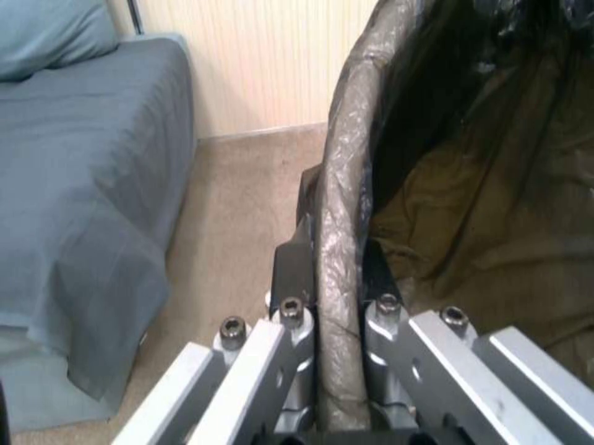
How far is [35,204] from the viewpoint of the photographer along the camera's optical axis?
0.346 m

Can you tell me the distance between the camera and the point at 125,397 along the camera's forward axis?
52.7 cm

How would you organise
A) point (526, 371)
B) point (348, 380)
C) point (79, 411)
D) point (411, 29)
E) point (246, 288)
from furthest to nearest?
point (246, 288), point (79, 411), point (411, 29), point (348, 380), point (526, 371)

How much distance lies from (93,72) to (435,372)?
2.711 feet

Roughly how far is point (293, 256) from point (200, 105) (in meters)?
1.018

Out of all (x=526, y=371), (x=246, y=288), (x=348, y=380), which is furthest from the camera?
(x=246, y=288)

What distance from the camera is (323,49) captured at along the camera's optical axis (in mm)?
983

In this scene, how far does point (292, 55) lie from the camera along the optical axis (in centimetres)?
98.2

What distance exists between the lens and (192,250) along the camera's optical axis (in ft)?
2.462

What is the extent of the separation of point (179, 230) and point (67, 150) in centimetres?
37.6

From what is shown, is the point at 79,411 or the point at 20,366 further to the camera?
the point at 79,411

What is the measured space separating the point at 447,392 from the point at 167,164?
63.1 cm

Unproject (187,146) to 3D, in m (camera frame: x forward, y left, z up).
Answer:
(0.778, 0.287, 0.153)

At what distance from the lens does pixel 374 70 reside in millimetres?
116

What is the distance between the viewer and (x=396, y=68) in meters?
0.123

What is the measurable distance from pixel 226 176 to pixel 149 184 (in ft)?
1.413

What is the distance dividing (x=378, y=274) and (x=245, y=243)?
0.657 meters

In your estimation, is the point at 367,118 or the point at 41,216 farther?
the point at 41,216

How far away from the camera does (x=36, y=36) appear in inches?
25.98

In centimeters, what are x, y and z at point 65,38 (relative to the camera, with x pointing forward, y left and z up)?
(69.3, 54.6, 32.8)

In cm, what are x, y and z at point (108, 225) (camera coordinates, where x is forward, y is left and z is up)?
(38.8, 24.7, 0.0)

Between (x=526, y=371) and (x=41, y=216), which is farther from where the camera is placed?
(x=41, y=216)

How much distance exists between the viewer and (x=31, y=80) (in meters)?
0.659
